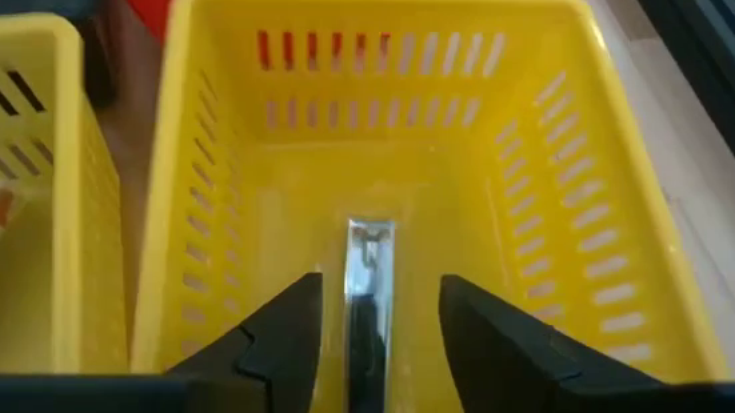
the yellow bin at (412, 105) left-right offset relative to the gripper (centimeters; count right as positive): 1.1
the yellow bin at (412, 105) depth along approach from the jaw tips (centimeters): 5.3
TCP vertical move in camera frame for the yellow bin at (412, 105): up
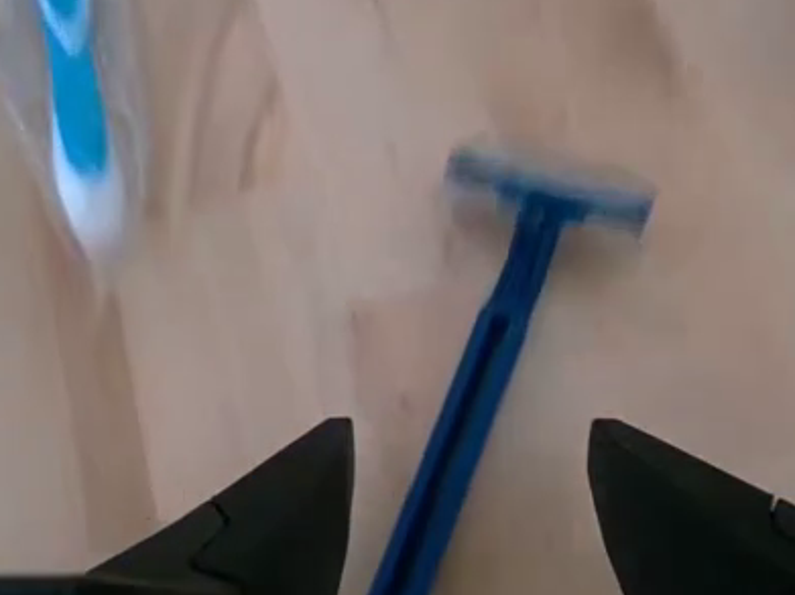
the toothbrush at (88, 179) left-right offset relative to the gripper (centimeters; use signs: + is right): -8.2
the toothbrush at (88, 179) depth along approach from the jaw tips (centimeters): 4.9
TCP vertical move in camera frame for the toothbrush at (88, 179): up
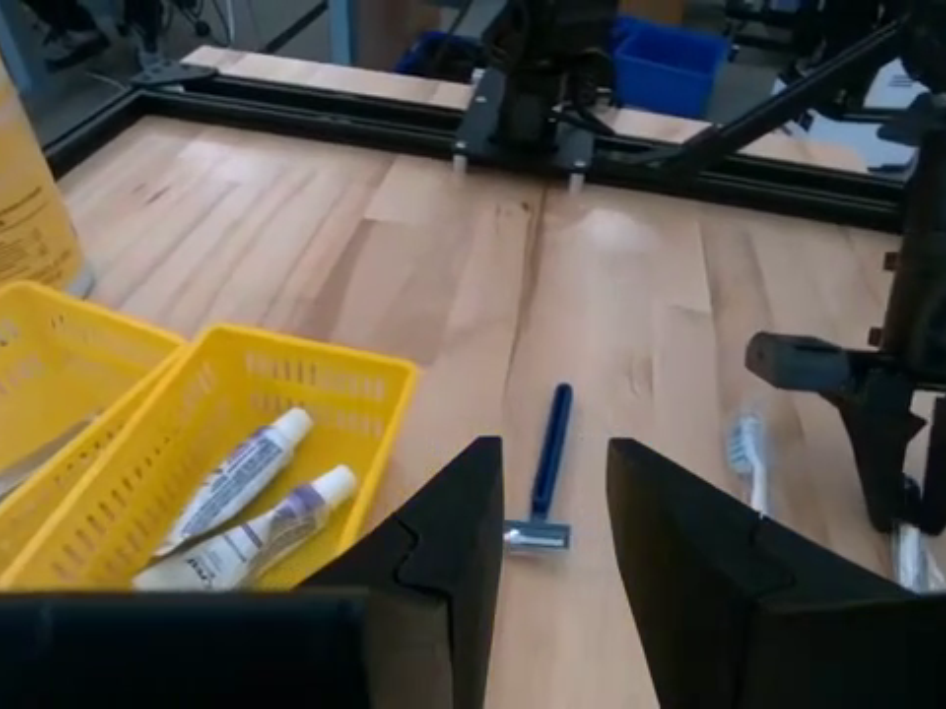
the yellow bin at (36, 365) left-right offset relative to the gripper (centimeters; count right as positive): -26.6
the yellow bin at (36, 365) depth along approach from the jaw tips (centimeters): 22.9
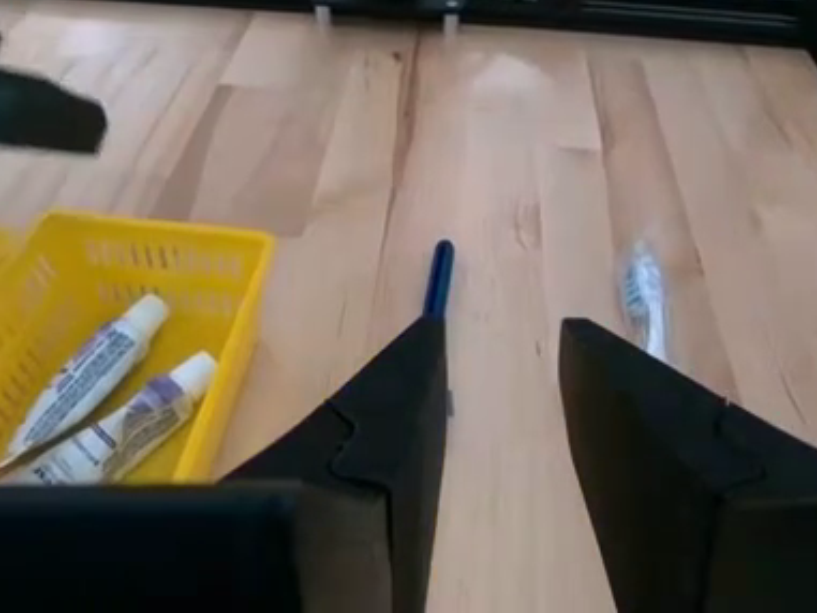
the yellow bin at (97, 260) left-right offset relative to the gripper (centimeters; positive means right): -17.7
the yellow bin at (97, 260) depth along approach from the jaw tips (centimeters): 21.1
